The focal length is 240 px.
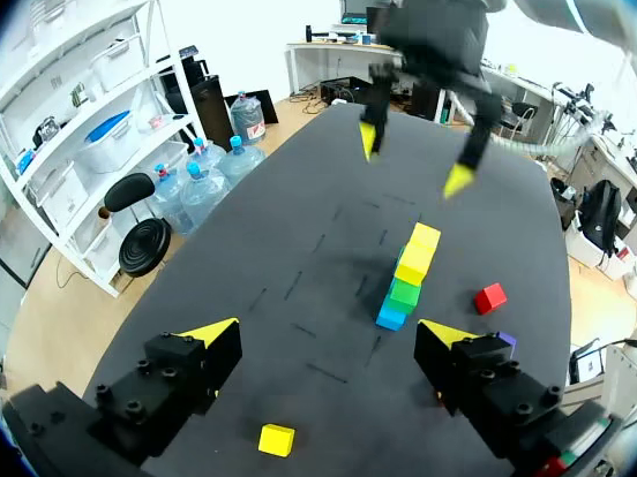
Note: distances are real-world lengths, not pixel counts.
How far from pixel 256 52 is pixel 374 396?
8.462ft

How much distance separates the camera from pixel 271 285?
0.325 metres

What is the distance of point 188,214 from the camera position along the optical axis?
1.122 m

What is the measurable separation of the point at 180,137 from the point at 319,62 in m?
2.025

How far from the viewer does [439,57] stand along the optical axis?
0.109 metres

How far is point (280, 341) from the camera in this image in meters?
0.277

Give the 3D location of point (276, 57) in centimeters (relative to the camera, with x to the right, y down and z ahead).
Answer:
(-45.8, -188.5, 198.4)

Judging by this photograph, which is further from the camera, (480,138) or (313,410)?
(313,410)

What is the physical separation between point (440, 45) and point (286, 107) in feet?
8.606

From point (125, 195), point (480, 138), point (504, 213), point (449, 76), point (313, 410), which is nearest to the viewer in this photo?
point (449, 76)

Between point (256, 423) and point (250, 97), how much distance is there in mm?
2169

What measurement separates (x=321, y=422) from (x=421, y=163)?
1.628 feet

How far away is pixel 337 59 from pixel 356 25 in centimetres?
55.0

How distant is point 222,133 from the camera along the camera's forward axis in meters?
1.672

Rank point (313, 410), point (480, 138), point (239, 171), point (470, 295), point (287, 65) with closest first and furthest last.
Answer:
point (480, 138) < point (313, 410) < point (470, 295) < point (239, 171) < point (287, 65)

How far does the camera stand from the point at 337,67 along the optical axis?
258.0 cm

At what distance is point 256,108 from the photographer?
1.754 meters

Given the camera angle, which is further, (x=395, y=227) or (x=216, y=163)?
(x=216, y=163)

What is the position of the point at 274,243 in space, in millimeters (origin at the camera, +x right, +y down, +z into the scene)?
(-68, 8, 368)

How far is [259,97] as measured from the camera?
181.0 cm

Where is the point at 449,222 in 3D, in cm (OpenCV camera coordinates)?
(22.0, -2.6, 36.6)

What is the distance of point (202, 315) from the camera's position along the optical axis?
0.989ft

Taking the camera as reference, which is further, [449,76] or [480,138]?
[480,138]
